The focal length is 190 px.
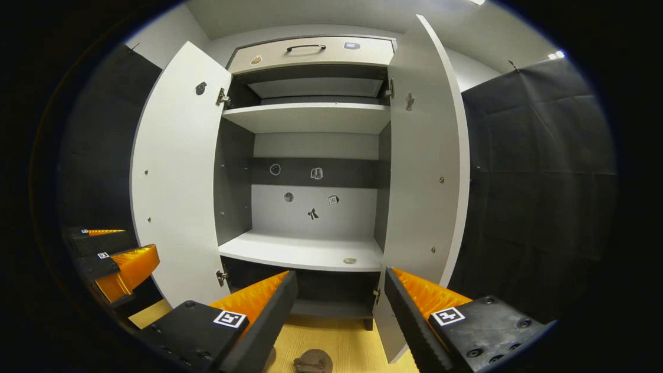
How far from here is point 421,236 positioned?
243mm

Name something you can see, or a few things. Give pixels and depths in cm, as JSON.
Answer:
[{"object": "white shoe cabinet", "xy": [307, 254], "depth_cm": 51.8}]

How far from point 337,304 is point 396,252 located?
321mm

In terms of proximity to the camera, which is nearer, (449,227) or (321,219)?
(449,227)

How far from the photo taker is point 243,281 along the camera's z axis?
0.57 meters

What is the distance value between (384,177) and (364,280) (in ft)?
1.45

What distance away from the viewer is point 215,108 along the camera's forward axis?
15.41 inches

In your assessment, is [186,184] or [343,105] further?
[343,105]

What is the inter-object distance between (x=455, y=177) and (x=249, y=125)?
61.6cm

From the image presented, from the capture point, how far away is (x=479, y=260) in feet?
2.41

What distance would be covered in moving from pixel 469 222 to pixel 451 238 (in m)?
1.01

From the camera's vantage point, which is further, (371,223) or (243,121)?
(371,223)

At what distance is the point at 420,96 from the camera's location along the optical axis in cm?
24.4

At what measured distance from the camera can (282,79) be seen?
51.4 cm

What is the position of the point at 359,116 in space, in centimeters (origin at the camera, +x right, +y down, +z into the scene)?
(7.6, -21.8, 48.4)

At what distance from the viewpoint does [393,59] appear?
0.35m

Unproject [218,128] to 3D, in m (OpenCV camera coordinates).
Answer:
(-0.312, -0.180, 0.433)

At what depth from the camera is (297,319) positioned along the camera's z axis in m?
0.50
